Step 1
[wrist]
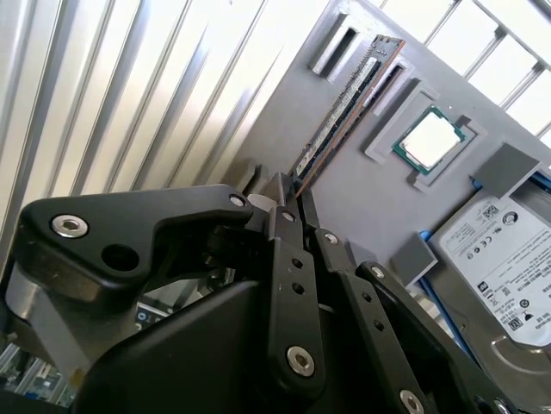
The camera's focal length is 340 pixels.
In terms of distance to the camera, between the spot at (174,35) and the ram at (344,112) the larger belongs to the spot at (174,35).
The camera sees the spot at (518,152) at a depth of 9.1 inches.
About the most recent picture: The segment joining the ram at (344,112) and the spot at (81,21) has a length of 7.2 inches.
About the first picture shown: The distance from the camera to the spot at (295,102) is 9.2 inches.
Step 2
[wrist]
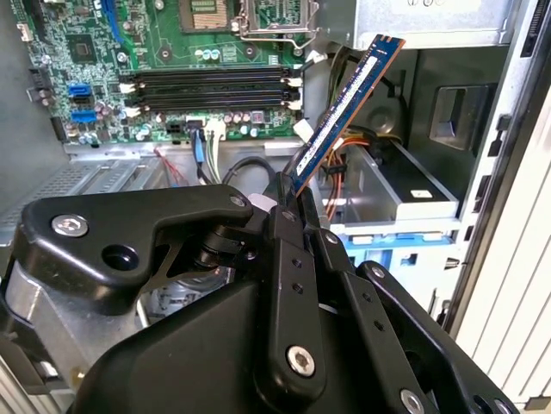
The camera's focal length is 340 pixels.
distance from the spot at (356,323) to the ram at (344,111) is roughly 3.5 inches
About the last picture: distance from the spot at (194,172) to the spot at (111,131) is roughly 3.5 inches
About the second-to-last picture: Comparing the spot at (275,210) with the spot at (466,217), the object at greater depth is the spot at (466,217).
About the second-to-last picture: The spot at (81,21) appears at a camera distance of 8.3 inches.
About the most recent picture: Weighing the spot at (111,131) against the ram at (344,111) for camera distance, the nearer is the ram at (344,111).
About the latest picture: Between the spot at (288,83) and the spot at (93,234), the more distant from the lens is the spot at (288,83).
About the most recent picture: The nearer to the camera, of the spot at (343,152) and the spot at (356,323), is the spot at (356,323).
